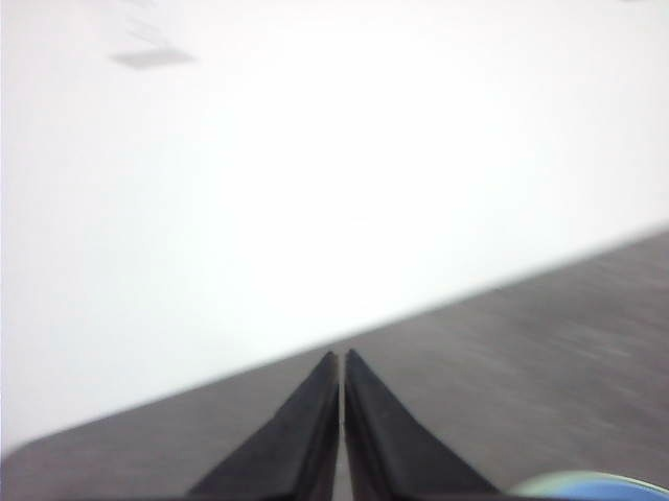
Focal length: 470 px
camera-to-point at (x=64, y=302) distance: 630 mm
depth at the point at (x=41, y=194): 583 mm
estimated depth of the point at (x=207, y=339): 717 mm
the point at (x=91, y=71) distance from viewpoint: 562 mm
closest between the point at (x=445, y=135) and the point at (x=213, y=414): the point at (x=213, y=414)
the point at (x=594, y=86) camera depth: 849 mm
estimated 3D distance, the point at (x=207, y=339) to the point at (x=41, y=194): 294 mm
